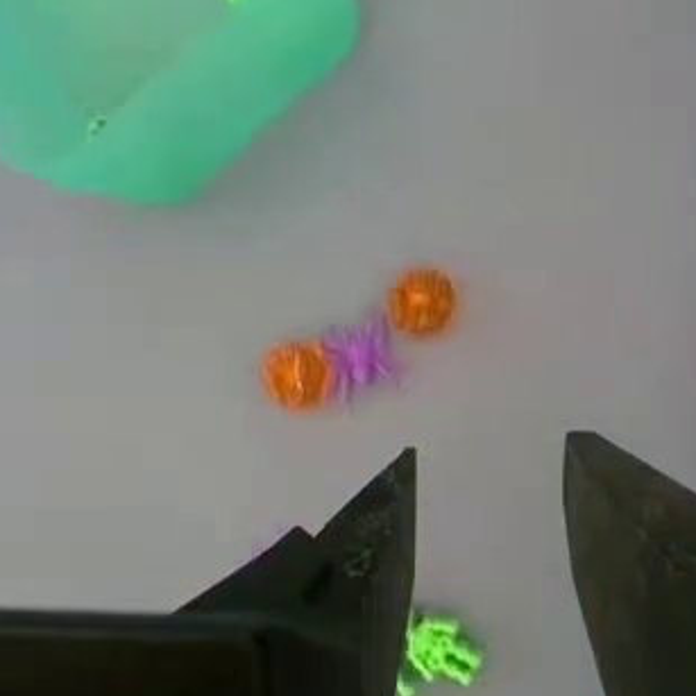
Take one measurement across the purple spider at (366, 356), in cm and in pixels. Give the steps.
Physical size ≈ 2.0 cm
Endpoints: (334, 366), (391, 349)
Apparent size = √((391 - 334)² + (366 - 349)²) = 59 px
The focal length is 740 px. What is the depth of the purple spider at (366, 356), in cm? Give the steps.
Distance from the camera = focal length × physical size / apparent size = 740 × 2.0 / 59 = 25.1 cm
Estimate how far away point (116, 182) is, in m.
0.238
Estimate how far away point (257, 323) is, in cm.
26.5
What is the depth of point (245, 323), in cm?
26.6
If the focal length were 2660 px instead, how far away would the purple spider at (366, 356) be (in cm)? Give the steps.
Distance from the camera = focal length × physical size / apparent size = 2660 × 2.0 / 59 = 90.2 cm
